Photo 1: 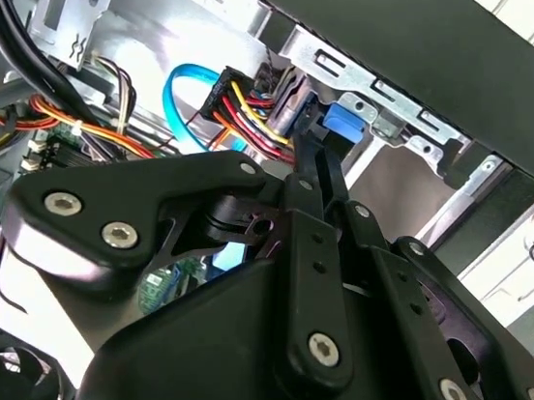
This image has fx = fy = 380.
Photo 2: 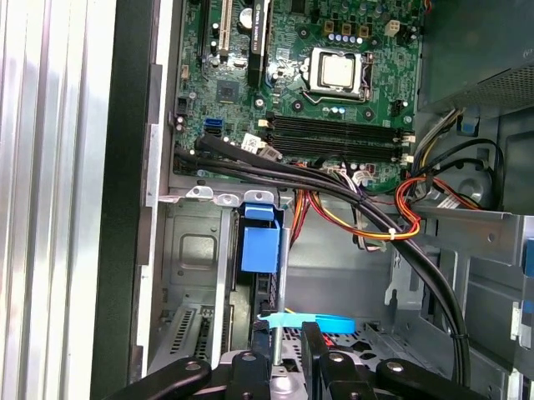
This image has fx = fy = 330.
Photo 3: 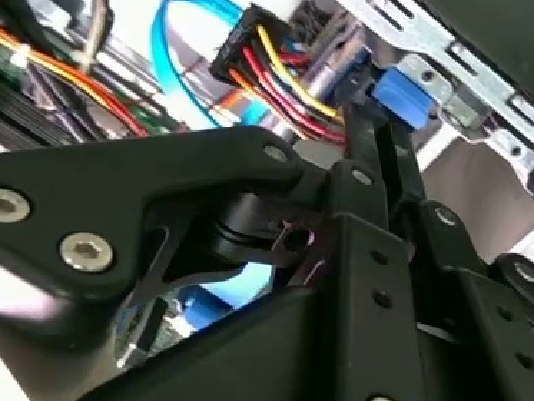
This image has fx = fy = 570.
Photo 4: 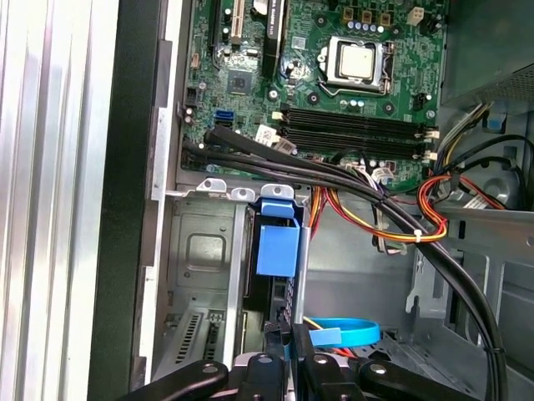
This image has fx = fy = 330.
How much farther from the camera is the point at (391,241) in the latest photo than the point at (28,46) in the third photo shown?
7.3 centimeters
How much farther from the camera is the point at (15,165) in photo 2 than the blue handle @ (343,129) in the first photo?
17.1 centimeters
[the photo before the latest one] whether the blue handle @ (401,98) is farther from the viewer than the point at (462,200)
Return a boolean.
false
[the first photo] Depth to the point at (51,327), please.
7.2 centimeters
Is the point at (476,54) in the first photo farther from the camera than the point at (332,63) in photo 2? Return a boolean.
false
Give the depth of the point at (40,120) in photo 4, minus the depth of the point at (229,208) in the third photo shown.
19.9 centimeters
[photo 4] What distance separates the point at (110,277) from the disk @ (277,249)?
8.1 centimeters
